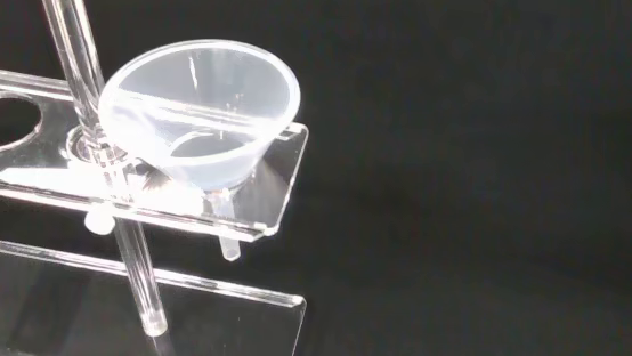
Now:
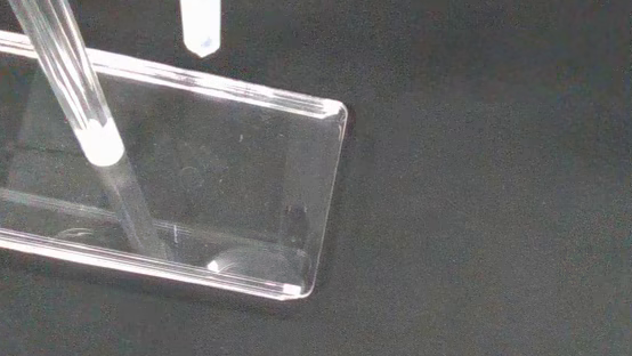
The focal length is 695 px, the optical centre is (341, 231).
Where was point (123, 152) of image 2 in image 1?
[166, 328]
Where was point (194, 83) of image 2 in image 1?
[213, 287]
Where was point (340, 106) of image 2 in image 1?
[302, 299]
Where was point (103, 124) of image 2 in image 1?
[156, 311]
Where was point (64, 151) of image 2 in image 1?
[131, 328]
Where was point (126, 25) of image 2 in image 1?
[174, 254]
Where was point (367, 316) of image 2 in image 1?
out of view
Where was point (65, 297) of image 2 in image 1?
out of view
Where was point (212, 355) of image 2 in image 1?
out of view
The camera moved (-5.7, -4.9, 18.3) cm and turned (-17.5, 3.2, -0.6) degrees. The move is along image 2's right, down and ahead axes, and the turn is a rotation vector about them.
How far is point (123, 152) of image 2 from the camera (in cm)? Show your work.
In image 1: (166, 328)
Lens distortion: small
Corrected for the turn = (166, 328) rotated by (17.5, -3.2, 0.6) degrees = (123, 112)
Disparity in y = 112 - 152 = -40 px
Pixels from centre = 112 - 231 = -119 px
Depth = (focal length * move down - pixels from centre * move ahead) / disparity = (695 * (-4.9) - (-119) * 18.3) / (-40) = (-3405.5 - (-2177.7)) / (-40) = -1227.8 / (-40) = 30.7 cm
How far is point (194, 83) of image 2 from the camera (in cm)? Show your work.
In image 1: (213, 287)
Lens distortion: small
Corrected for the turn = (213, 287) rotated by (17.5, -3.2, 0.6) degrees = (169, 70)
Disparity in x = 169 - 194 = -25 px
Pixels from centre = 169 - 341 = -172 px
Depth = (focal length * move right - pixels from centre * move ahead) / disparity = (695 * (-5.7) - (-172) * 18.3) / (-25) = (-3961.5 - (-3147.6)) / (-25) = -813.9 / (-25) = 32.6 cm
